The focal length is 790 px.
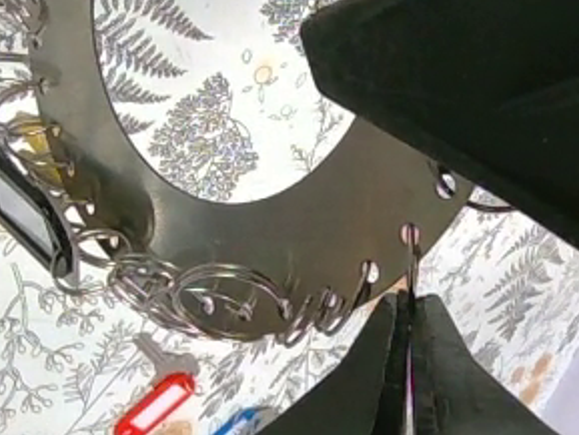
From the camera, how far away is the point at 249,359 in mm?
462

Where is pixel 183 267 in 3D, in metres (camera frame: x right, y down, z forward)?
(-0.023, 0.011, 0.180)

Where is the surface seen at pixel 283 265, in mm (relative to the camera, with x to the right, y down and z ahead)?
(-1, 10, 166)

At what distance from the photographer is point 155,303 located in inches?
7.27

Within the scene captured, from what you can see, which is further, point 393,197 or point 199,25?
point 199,25

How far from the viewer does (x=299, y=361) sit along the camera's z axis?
0.492 metres

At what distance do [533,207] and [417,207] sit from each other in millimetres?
38

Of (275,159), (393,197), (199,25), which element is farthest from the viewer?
(275,159)

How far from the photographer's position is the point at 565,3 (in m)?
0.099

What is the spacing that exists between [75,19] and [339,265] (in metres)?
0.093

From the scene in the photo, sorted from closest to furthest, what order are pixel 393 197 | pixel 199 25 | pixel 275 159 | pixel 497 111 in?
1. pixel 497 111
2. pixel 393 197
3. pixel 199 25
4. pixel 275 159

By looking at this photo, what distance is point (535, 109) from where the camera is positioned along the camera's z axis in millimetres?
105

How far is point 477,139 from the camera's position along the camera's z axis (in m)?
0.113

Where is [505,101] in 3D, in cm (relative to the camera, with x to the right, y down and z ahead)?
(3.1, -1.7, 10.8)

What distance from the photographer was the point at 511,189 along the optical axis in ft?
0.360

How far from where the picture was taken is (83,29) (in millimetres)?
197

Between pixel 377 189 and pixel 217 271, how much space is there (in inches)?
1.74

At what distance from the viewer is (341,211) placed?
156 millimetres

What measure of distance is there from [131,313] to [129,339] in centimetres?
1.7

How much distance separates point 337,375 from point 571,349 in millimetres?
716

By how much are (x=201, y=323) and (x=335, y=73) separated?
0.074m

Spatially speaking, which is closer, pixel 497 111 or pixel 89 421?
pixel 497 111
